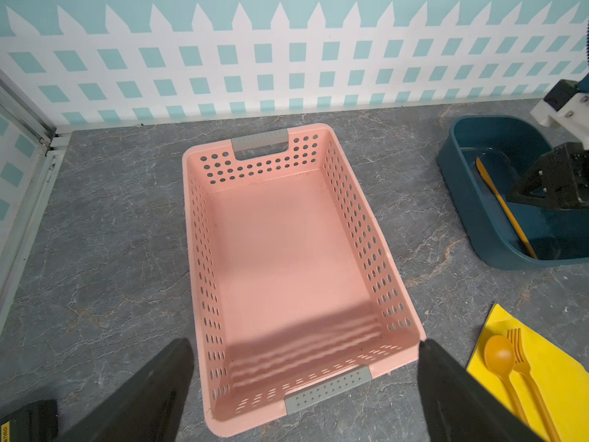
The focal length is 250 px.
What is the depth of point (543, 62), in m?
0.541
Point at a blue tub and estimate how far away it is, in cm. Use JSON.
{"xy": [569, 235], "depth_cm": 37.0}
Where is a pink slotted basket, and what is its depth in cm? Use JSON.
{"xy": [307, 319], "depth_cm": 31.7}
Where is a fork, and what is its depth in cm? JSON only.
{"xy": [523, 367], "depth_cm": 30.7}
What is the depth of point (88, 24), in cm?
35.6
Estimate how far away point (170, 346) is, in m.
0.092
